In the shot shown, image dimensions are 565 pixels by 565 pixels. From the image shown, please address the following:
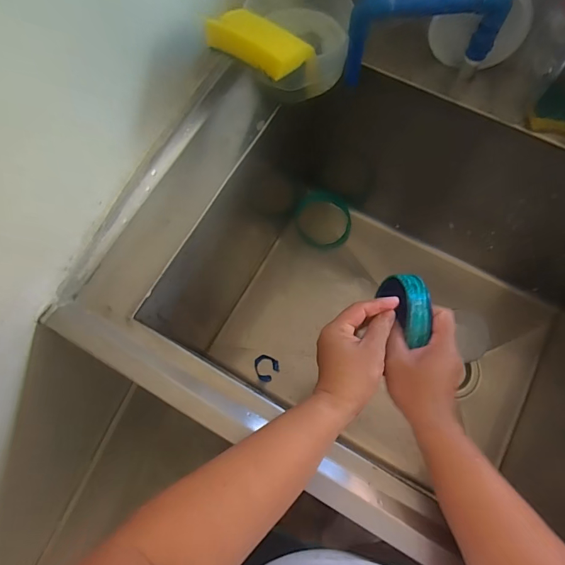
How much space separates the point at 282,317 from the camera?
4.159ft

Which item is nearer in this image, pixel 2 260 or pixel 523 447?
pixel 2 260

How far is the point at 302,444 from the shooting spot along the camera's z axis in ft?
1.125

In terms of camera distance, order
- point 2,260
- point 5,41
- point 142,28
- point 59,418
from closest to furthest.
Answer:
point 5,41, point 2,260, point 142,28, point 59,418

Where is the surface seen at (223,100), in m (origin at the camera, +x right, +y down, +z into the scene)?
(-0.081, -0.250, 0.536)

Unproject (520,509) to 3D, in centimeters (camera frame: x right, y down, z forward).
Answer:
(19.4, 18.4, 31.7)

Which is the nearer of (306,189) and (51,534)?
(51,534)

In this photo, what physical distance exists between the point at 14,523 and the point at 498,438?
83.0 cm

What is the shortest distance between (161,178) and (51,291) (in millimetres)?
188

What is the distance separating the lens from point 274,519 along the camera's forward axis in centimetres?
33.7

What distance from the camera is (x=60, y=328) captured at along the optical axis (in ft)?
1.467

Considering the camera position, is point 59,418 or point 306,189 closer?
point 59,418

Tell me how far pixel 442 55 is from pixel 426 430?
47.8 centimetres

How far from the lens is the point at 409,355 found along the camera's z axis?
39.3 centimetres

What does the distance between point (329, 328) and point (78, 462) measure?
0.557 m

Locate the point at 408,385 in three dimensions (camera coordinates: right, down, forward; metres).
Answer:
(0.124, 0.102, 0.385)

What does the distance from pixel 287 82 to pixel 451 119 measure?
534 mm

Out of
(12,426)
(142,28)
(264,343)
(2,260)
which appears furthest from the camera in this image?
(264,343)

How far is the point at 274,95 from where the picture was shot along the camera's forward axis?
0.518m

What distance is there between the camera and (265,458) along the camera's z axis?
1.076 ft

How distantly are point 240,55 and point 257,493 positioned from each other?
0.428m

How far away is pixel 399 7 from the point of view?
0.431 meters

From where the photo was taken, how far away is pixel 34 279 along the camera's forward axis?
1.340ft
